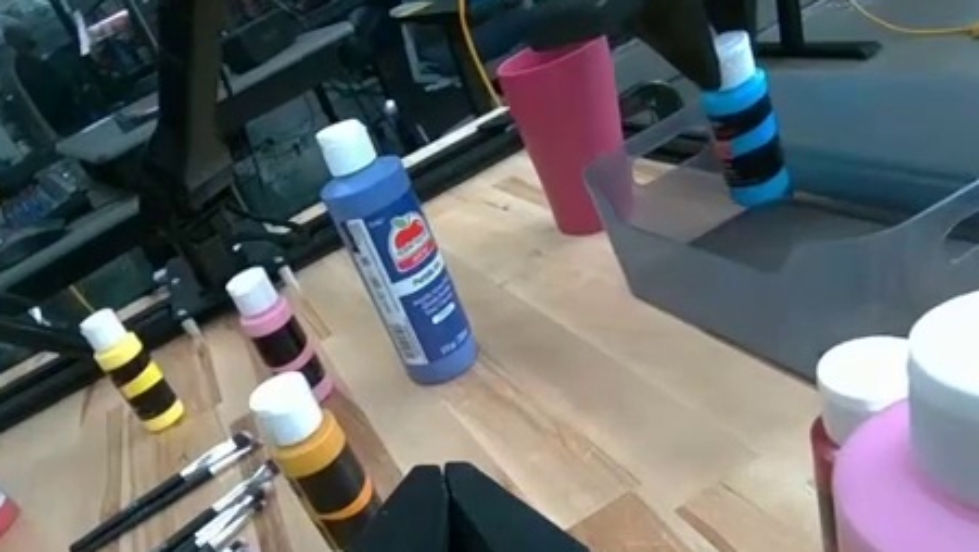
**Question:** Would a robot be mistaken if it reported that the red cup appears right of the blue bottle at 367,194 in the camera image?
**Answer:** No

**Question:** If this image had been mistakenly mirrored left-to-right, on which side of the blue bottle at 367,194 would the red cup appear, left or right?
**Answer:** Left

